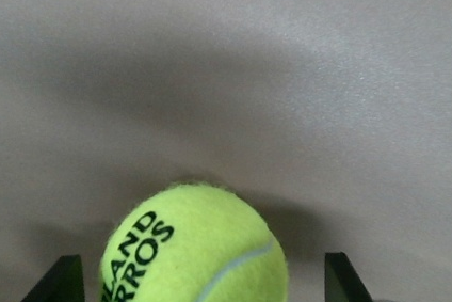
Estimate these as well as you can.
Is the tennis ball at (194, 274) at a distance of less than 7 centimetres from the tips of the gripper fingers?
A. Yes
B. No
A
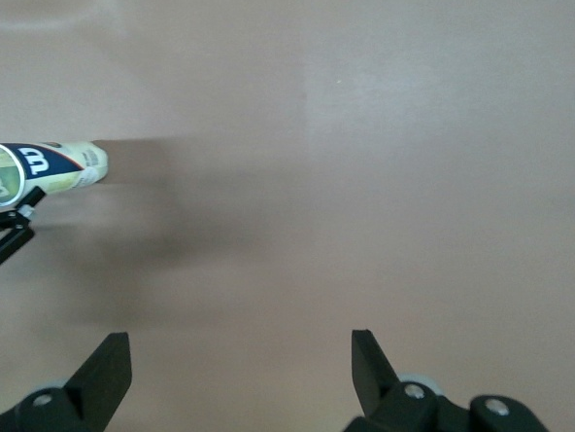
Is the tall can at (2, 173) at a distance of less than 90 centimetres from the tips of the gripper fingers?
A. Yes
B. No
A
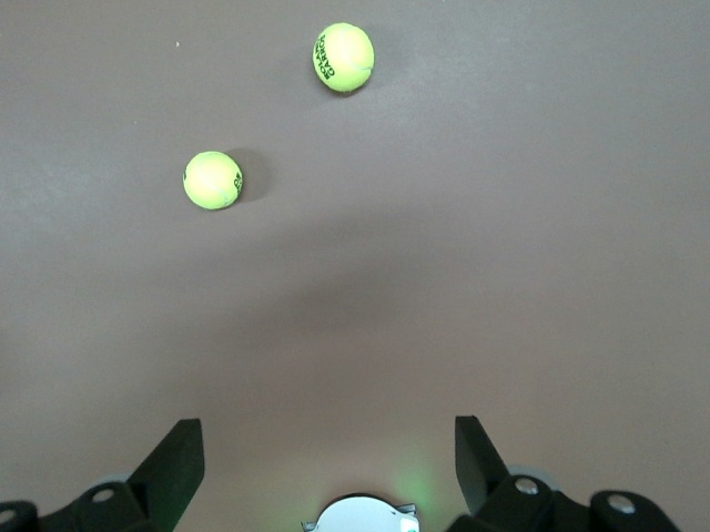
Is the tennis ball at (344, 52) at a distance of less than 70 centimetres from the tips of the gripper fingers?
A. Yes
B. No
A
